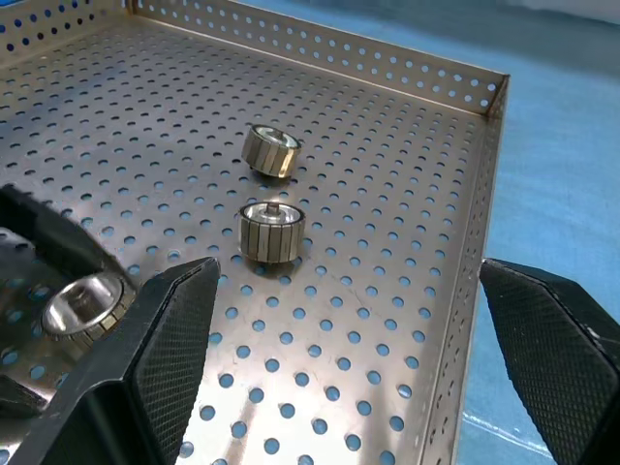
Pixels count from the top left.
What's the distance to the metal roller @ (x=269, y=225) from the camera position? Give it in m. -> Estimated at 0.19 meters.
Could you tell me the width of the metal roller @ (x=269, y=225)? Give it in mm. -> 32 millimeters, roughly.
